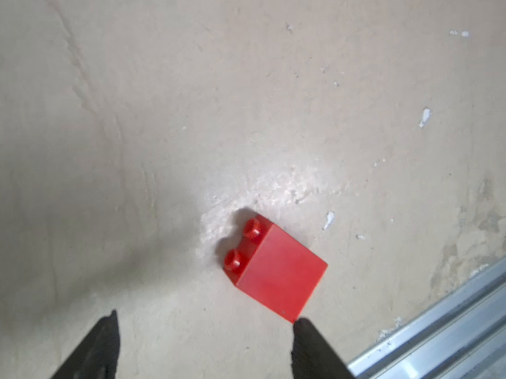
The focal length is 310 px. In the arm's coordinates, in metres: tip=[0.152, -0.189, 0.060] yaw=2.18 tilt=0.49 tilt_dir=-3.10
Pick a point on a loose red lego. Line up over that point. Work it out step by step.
Loose red lego: pixel (275, 271)
Where the gripper would land: (174, 272)
Error right in the picture ~ 0.044 m
Error up in the picture ~ 0.001 m
Picture right, in the arm's axes = (cos(yaw), sin(yaw)) = (cos(2.18), sin(2.18)) = (-0.572, 0.820)
Picture up, in the arm's axes = (-sin(yaw), cos(yaw)) = (-0.820, -0.572)
Move = error right * picture right + error up * picture up = 0.044 * (-0.572, 0.820) + 0.001 * (-0.820, -0.572) = (-0.026, 0.036) m
Goal = tip + move = (0.152, -0.189) + (-0.026, 0.036) = (0.126, -0.153) m
Distance to move = sqrt((-0.026)**2 + 0.036**2) = 0.044 m
Lined up to begin with (within 0.02 m)? 0.044 >= 0.02, so no
